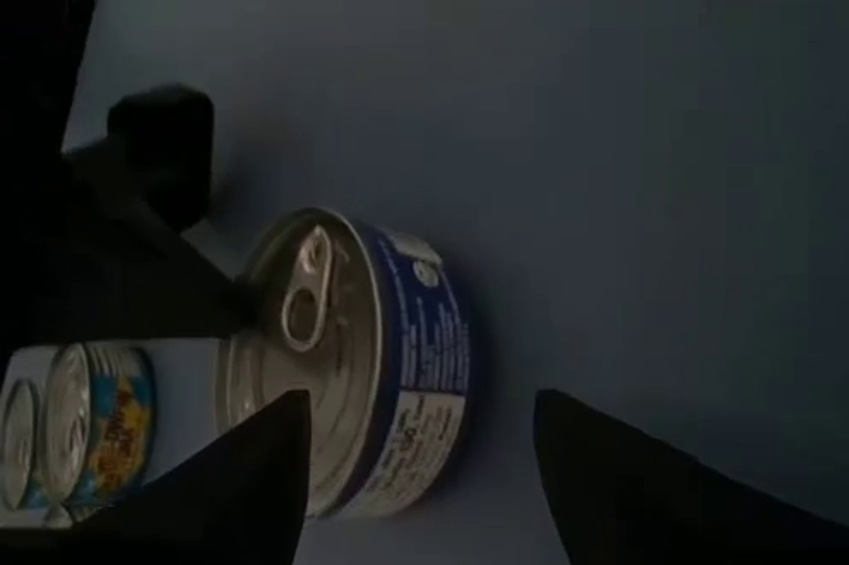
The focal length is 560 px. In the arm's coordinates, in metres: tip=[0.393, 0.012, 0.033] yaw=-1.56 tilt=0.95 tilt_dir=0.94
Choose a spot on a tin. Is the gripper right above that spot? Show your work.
Tin: at (362, 386)
Spot straight below the gripper: (543, 403)
Error right in the picture: about -0.025 m
Error up in the picture: about 0.004 m
Picture right, in the arm's axes = (cos(yaw), sin(yaw)) = (cos(-1.56), sin(-1.56)) = (0.011, -1.000)
Picture up, in the arm's axes = (-sin(yaw), cos(yaw)) = (1.000, 0.011)
Move = error right * picture right + error up * picture up = -0.025 * (0.011, -1.000) + 0.004 * (1.000, 0.011) = (0.004, 0.025) m
Goal = tip + move = (0.393, 0.012) + (0.004, 0.025) = (0.397, 0.037) m
Distance to move = sqrt(0.004^2 + 0.025^2) = 0.025 m
Lined up (within 0.02 m)? 0.025 >= 0.02, so no
